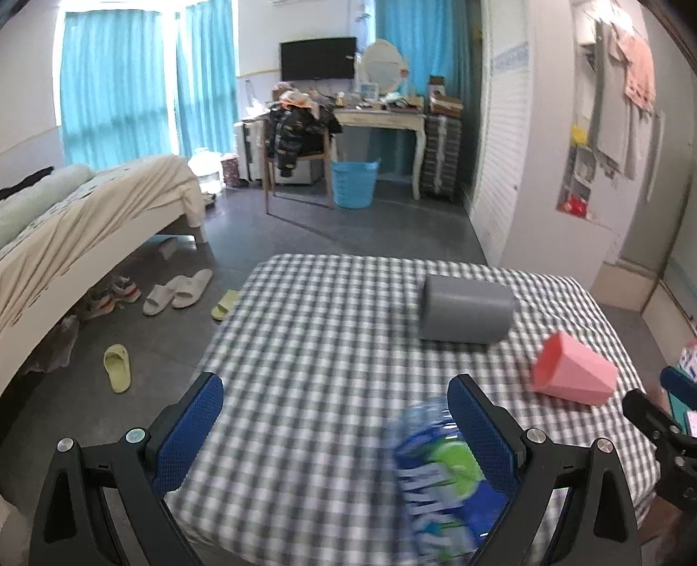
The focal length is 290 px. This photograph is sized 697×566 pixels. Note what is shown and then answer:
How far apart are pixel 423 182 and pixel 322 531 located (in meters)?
2.375

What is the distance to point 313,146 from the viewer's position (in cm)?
165.8

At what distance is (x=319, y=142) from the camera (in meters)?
1.667

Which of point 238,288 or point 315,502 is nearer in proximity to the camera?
point 315,502

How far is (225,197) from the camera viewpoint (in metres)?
2.346

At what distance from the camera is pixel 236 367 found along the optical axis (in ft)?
0.883

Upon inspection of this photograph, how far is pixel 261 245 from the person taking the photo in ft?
5.135

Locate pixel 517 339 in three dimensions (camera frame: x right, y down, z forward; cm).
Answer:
(21.2, 6.7, 30.7)

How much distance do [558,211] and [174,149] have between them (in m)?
3.787

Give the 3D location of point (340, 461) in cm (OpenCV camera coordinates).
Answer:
(-0.5, 14.2, 19.7)

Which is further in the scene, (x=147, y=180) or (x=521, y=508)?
(x=147, y=180)

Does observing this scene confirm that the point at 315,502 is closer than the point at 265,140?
Yes

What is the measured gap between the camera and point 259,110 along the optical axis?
226.7 centimetres

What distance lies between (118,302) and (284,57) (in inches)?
97.59

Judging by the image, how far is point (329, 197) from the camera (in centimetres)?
199.5

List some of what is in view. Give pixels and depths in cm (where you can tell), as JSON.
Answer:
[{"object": "checked table", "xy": [308, 350], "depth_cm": 29.4}, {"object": "lime label", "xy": [443, 480]}, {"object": "bed", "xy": [67, 229]}, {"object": "pink cup", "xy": [575, 371], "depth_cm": 20.3}, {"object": "grey cup", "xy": [466, 315], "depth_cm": 26.7}]

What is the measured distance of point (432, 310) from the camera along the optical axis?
269 millimetres

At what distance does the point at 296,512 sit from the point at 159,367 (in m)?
0.947
